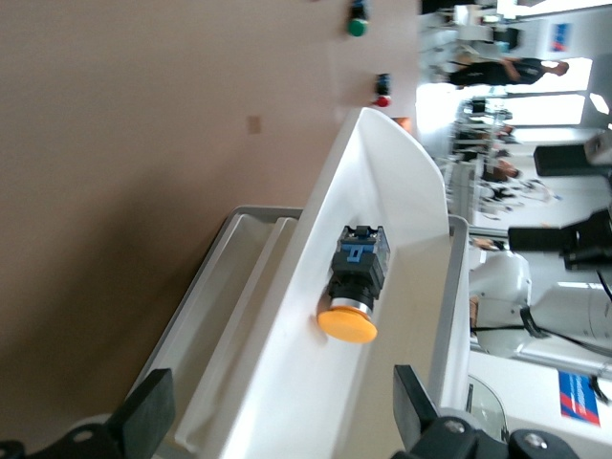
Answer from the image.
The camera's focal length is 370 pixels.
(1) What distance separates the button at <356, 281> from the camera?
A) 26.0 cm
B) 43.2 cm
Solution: A) 26.0 cm
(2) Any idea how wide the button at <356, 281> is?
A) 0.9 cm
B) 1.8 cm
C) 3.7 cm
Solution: C) 3.7 cm
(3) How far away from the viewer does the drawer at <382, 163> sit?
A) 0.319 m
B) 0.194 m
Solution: A) 0.319 m
